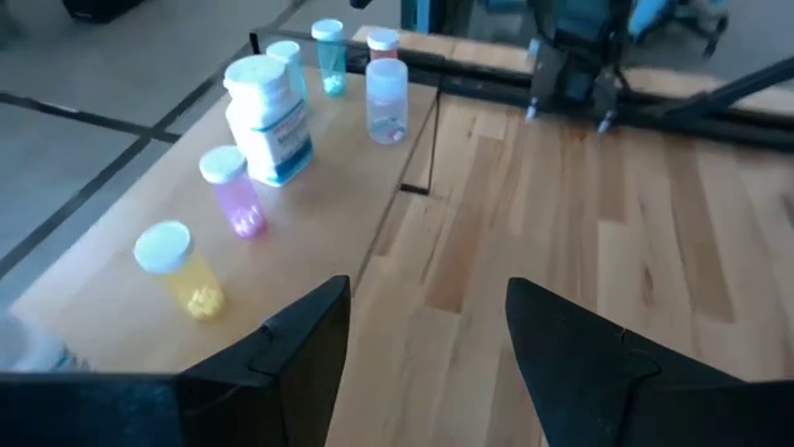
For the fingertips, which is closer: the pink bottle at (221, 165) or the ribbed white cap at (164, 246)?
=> That would be the ribbed white cap.
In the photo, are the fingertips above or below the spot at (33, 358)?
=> The fingertips appear above the spot at (33, 358) in the photo.
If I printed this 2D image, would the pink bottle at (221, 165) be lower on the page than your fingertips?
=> No.
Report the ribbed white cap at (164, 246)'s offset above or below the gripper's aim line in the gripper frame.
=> It's 0.8 inches down.
